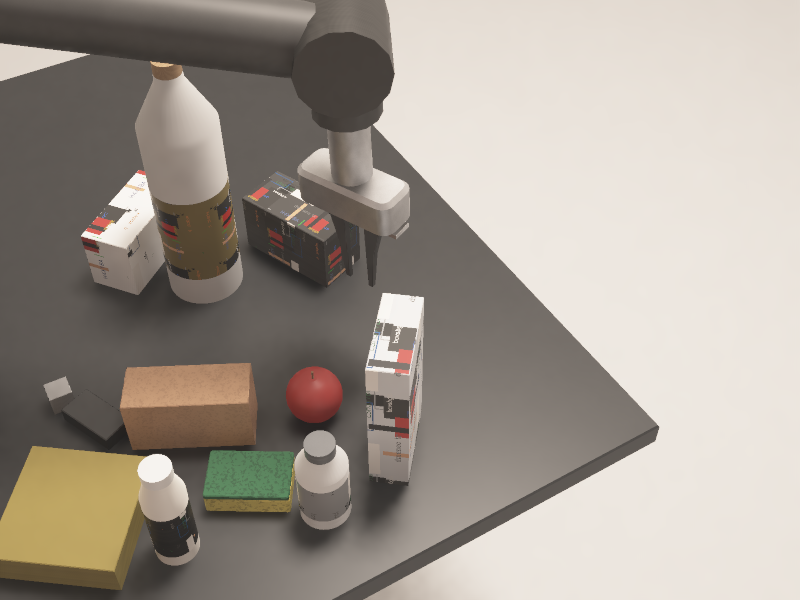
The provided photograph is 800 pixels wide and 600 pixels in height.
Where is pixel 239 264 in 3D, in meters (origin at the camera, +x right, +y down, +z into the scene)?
(-0.191, -0.042, 1.252)

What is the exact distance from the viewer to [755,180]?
2.53m

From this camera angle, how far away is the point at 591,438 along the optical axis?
3.644 feet

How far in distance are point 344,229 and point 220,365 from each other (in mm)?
191

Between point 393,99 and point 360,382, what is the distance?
1.71m

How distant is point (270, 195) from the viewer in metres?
1.26

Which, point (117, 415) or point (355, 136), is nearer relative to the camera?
point (355, 136)

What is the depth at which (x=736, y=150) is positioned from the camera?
2611 mm

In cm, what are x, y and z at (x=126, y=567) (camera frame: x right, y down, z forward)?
(-26.0, 25.4, 99.8)

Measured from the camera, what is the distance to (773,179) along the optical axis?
99.75 inches

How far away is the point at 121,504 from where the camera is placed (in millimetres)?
1013

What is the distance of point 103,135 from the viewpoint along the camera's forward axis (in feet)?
4.82

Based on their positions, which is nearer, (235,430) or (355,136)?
(355,136)

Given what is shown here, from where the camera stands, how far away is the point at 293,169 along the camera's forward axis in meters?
1.42

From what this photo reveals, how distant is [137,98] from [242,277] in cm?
41.5

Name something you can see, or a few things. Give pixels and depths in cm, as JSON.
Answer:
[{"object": "sponge", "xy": [249, 481], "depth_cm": 104.1}]

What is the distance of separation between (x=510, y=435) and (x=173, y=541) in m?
0.36
